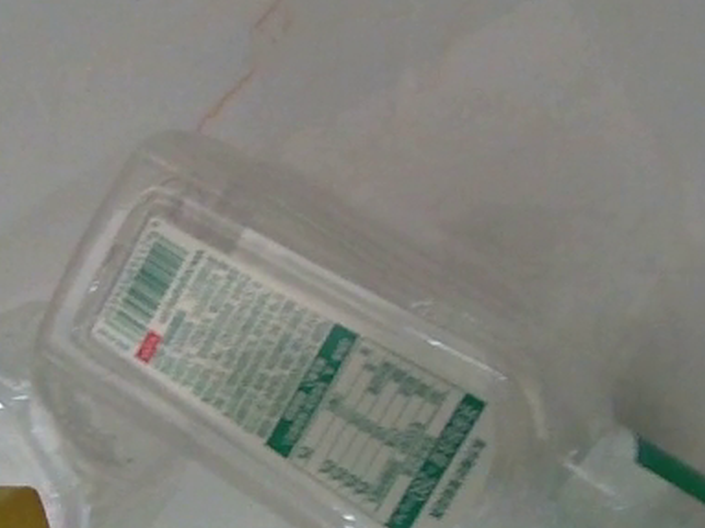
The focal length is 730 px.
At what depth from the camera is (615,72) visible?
0.567ft

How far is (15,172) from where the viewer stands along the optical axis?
8.06 inches

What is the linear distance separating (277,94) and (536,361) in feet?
0.312

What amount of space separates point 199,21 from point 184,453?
0.115 meters

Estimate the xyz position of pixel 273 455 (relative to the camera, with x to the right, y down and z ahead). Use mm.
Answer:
(-14, 34, 131)

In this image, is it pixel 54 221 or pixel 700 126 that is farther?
pixel 54 221

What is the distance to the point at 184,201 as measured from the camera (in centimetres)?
13.7

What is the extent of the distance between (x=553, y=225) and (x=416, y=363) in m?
0.069

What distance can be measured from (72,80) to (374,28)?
84 mm

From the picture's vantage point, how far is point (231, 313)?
0.133 metres

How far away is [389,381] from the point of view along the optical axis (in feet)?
0.417

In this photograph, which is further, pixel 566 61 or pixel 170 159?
pixel 170 159

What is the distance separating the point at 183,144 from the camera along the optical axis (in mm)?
195

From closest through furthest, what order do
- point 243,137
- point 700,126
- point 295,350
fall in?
point 295,350 < point 700,126 < point 243,137

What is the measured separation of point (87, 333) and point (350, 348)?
2.00 inches

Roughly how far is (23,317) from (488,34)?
0.481ft

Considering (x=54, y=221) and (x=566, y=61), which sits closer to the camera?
(x=566, y=61)

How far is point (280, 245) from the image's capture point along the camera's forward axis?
0.439 feet

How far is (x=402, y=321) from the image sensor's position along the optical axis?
128 mm

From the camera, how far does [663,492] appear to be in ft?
0.494

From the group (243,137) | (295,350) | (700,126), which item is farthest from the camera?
(243,137)

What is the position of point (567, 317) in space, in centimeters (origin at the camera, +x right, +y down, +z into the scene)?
(5.3, 1.3, 17.6)

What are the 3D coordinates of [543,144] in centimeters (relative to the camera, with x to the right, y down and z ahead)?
(4.7, -3.0, 17.7)
